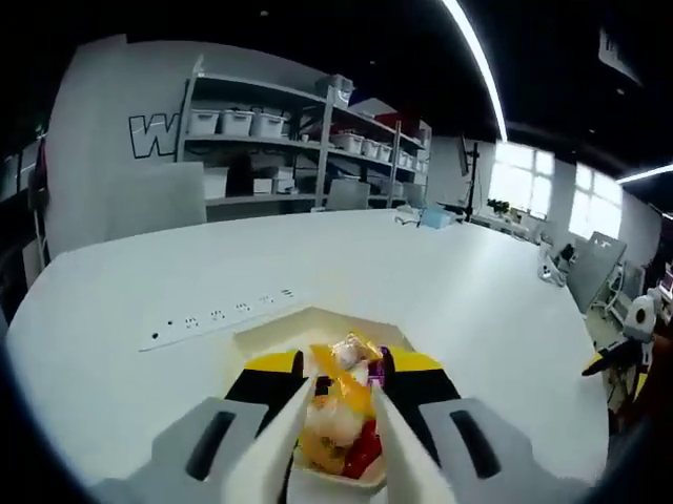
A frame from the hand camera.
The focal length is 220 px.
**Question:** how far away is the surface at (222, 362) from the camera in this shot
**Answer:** About 0.20 m

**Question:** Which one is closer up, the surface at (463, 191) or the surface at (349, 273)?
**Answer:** The surface at (349, 273)

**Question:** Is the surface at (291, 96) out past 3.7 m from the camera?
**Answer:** No

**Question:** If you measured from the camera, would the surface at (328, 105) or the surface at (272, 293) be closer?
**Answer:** The surface at (272, 293)

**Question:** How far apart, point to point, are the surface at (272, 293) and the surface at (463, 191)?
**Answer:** About 5.12 m

